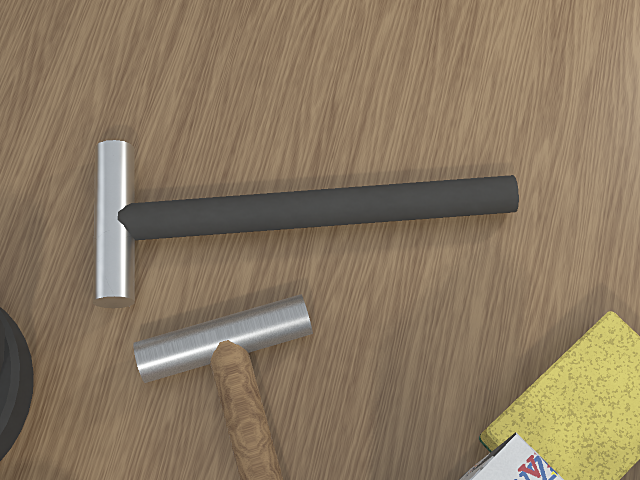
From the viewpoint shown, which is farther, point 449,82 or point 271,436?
point 449,82

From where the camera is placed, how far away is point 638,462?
563 millimetres

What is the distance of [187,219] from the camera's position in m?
0.598

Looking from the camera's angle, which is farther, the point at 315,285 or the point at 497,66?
the point at 497,66

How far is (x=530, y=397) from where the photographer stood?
1.784 ft

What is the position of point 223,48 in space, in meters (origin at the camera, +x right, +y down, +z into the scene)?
(-0.071, -0.140, 0.670)

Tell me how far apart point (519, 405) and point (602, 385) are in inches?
2.03

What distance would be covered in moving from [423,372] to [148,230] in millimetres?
201

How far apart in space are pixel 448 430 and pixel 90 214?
280 mm

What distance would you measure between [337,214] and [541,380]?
166 millimetres

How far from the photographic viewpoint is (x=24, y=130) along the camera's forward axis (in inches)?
25.59

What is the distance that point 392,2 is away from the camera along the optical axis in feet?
2.235

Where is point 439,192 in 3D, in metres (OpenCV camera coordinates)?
(0.078, -0.031, 0.600)

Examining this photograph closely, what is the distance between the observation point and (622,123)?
25.33 inches

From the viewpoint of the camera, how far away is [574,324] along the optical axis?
59.4 centimetres

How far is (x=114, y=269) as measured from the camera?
58.5 centimetres

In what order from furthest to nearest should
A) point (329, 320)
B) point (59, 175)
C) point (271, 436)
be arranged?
point (59, 175) → point (329, 320) → point (271, 436)
